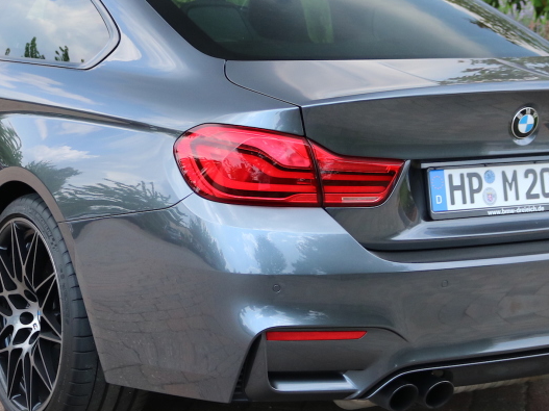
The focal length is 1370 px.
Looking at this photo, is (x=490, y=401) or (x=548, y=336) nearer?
(x=548, y=336)

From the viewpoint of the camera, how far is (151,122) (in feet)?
11.9

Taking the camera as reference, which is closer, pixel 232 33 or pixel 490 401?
pixel 232 33

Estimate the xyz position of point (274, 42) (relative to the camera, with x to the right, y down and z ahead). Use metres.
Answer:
(0.00, -0.47, 3.91)

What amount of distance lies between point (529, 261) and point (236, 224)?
0.78m

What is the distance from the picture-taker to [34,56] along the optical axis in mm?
4260

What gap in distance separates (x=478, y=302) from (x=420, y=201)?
0.30 m

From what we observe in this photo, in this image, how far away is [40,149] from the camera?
12.9 feet

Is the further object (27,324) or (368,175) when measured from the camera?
(27,324)

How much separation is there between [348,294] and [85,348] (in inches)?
33.2

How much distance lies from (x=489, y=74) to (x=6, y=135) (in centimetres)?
145

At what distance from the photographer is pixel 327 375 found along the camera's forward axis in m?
3.44

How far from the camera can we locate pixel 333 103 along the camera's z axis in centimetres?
338

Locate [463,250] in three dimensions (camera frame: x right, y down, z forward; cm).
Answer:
(48, 11, 354)

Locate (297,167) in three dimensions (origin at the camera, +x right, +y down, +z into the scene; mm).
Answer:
(56, -95, 3373)

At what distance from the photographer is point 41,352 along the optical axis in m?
4.05

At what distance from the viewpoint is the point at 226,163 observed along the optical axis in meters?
3.41

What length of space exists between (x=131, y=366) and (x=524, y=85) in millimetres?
1285

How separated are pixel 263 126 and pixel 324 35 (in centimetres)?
73

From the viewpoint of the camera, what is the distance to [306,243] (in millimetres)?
3352

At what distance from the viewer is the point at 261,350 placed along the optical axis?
11.1ft
